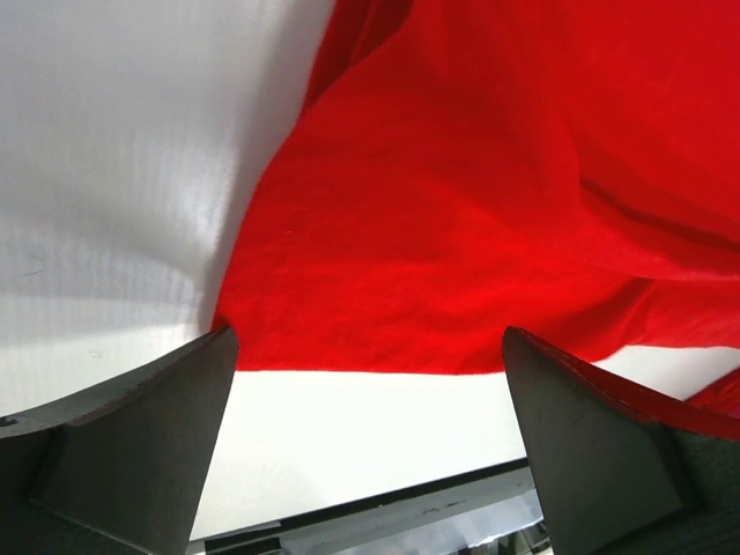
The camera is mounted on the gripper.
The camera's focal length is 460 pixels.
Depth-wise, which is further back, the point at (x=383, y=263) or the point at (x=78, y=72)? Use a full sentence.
Of the pair the point at (x=383, y=263) and the point at (x=78, y=72), the one farther out is the point at (x=383, y=263).
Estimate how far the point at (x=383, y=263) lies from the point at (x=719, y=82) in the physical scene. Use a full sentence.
The point at (x=719, y=82) and the point at (x=383, y=263) sit about 0.126 meters from each other.
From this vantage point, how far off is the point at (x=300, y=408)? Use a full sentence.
Looking through the camera, the point at (x=300, y=408) is about 0.235 meters away.
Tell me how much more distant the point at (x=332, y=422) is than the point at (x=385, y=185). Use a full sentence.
The camera's distance to the point at (x=332, y=422) is greater than its distance to the point at (x=385, y=185) by 0.132 meters.
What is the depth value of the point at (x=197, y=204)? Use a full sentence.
The distance between the camera and the point at (x=197, y=204) comes out to 0.123 meters.
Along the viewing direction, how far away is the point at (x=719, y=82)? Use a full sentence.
The point at (x=719, y=82) appears at a camera distance of 0.145 meters.
